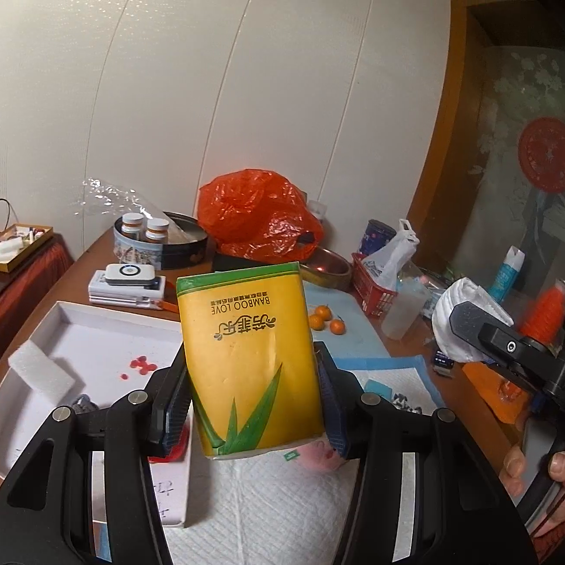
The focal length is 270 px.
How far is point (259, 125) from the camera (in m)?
0.701
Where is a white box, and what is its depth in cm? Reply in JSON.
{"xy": [39, 339], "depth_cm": 30.4}
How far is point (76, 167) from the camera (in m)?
0.675
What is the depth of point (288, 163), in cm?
77.1
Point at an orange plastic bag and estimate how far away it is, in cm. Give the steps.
Position in the image: (260, 217)
Opposite edges: (197, 216), (314, 216)
Apparent size = 314 − 197 = 117 px
Actual size ≈ 29.4 cm
Distance from the camera = focal length × actual size ÷ apparent size = 270 × 29.4 ÷ 117 = 67.8 cm
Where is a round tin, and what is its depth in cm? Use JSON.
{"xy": [161, 248], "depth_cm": 57.6}
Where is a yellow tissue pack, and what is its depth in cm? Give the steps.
Position in the image: (247, 361)
Opposite edges: (188, 368), (313, 350)
Apparent size = √((313 − 188)² + (368 − 350)²) = 126 px
Actual size ≈ 4.6 cm
Distance from the camera = focal length × actual size ÷ apparent size = 270 × 4.6 ÷ 126 = 9.9 cm
